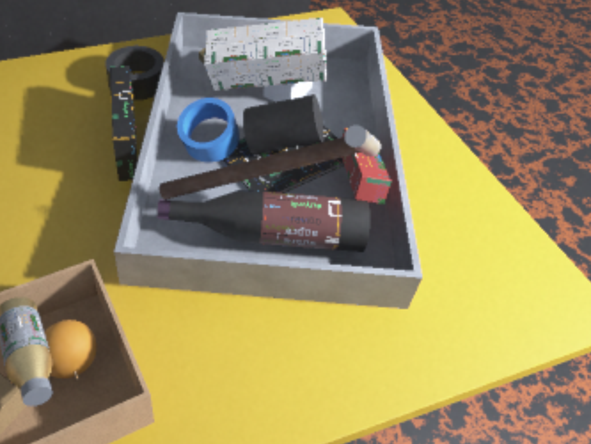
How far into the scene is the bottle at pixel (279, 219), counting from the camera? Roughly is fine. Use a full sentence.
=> The camera depth at the bottle at pixel (279, 219) is 83 cm.
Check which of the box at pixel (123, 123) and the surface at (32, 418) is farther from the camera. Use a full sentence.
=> Given the box at pixel (123, 123) and the surface at (32, 418), the farther one from the lens is the box at pixel (123, 123).
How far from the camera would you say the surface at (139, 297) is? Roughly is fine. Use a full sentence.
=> Seen from the camera, the surface at (139, 297) lies at a depth of 80 cm.
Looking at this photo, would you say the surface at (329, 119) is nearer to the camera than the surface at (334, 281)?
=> No.
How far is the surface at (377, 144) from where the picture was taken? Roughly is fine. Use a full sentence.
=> Relative to the camera, the surface at (377, 144) sits at a depth of 79 cm.
